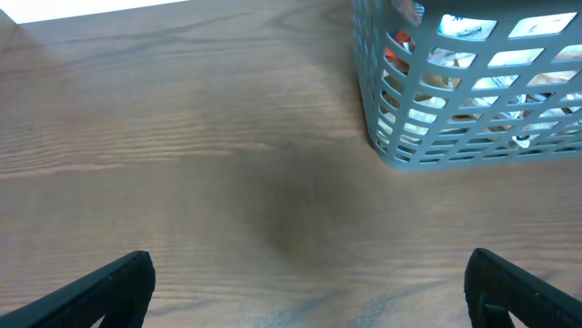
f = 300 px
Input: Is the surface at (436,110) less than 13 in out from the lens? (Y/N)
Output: Y
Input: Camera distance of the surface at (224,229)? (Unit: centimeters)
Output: Approximately 35.8 cm
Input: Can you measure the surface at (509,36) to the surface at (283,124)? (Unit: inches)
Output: Approximately 11.5 in
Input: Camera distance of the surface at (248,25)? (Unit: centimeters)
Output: Approximately 51.6 cm
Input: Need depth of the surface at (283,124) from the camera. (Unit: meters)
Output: Approximately 0.417 m
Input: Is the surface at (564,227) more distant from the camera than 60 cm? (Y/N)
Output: N
